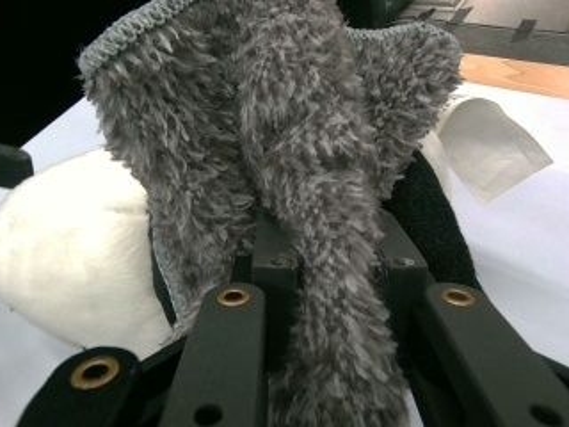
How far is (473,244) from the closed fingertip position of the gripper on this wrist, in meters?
0.166

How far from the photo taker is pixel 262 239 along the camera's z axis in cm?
8.5

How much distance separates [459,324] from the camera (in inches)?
2.46

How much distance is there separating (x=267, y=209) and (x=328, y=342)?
0.116 feet

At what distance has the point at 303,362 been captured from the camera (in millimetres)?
75

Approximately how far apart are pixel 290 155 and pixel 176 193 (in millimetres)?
30

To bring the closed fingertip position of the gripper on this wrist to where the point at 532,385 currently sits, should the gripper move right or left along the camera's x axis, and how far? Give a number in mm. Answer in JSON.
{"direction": "right", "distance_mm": 22}

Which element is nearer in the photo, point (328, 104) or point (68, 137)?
point (328, 104)

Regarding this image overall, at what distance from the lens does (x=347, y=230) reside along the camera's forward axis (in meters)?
0.079

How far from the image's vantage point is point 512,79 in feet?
1.102

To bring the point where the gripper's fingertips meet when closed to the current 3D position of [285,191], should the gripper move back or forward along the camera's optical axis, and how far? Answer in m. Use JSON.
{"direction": "back", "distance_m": 0.026}

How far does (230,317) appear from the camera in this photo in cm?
6.6

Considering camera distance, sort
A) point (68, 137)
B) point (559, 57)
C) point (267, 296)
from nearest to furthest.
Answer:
point (267, 296), point (68, 137), point (559, 57)

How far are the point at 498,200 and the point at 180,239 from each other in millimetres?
227

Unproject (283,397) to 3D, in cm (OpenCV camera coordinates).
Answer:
(0.0, 3.6, 7.6)

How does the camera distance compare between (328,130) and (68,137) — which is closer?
(328,130)

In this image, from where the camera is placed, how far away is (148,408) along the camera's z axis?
2.41 inches

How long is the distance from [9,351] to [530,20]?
166.6cm

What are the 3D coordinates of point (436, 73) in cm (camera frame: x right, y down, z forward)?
(3.7, -3.4, 9.3)

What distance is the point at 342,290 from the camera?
74 mm

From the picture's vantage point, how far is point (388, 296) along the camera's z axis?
76mm

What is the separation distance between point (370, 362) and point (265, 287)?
24 millimetres

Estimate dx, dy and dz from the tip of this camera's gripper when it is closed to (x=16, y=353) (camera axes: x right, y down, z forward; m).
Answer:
(-0.210, 0.098, 0.177)

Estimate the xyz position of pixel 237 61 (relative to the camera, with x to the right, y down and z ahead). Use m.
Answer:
(-0.011, -0.036, 0.092)

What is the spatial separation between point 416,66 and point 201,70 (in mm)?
52

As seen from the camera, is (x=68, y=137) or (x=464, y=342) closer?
(x=464, y=342)

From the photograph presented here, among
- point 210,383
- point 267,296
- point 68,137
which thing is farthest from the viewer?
point 68,137
